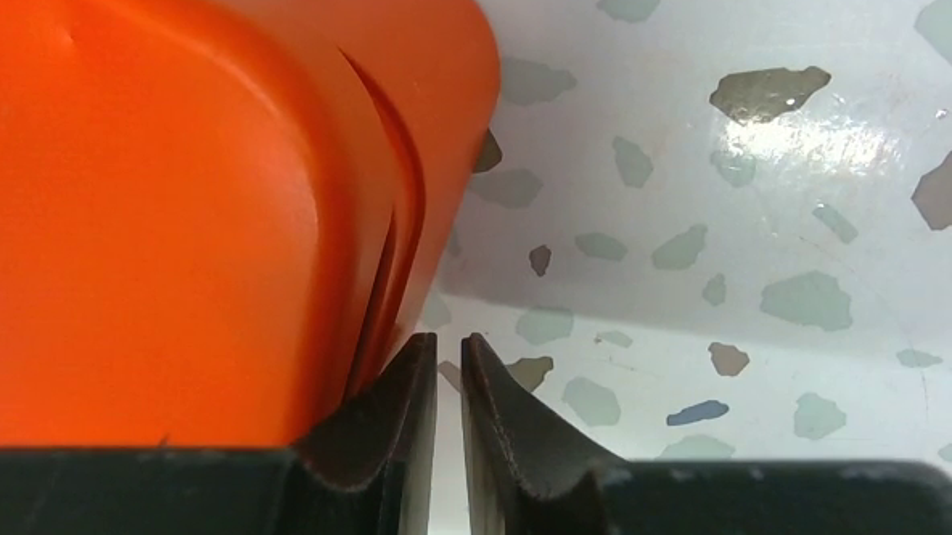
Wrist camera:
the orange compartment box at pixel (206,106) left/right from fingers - left 2.9cm
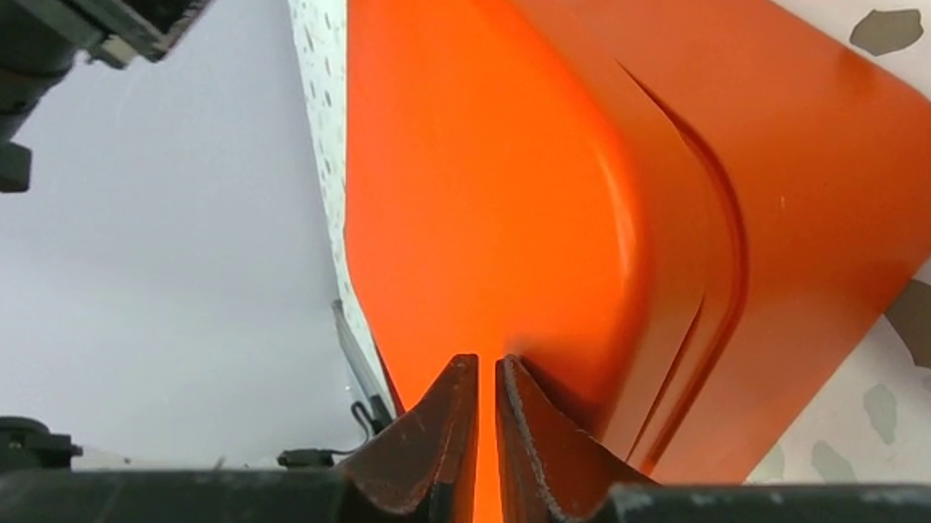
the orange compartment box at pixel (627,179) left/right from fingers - right 2.1cm
